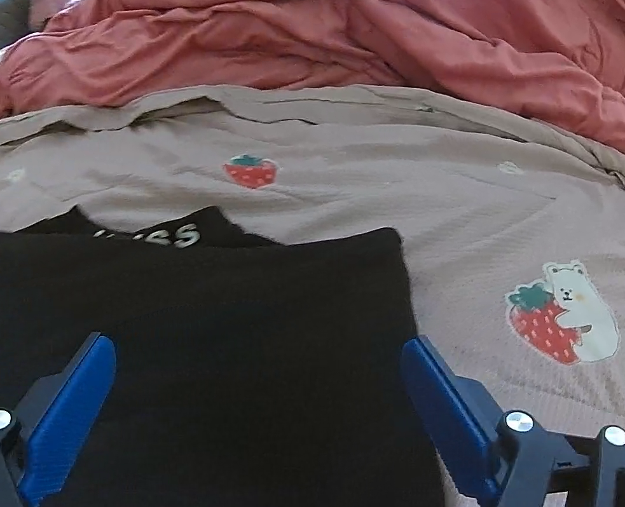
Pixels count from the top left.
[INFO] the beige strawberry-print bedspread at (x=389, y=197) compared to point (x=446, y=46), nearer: beige strawberry-print bedspread at (x=389, y=197)
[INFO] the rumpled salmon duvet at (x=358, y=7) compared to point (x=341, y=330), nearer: point (x=341, y=330)
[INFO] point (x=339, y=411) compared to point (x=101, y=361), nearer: point (x=101, y=361)
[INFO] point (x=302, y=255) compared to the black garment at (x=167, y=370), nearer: black garment at (x=167, y=370)
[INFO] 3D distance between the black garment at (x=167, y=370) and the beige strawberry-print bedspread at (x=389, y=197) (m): 0.231
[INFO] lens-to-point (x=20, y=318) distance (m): 0.199
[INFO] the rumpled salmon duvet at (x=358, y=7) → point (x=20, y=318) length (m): 0.519
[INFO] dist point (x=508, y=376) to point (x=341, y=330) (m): 0.106
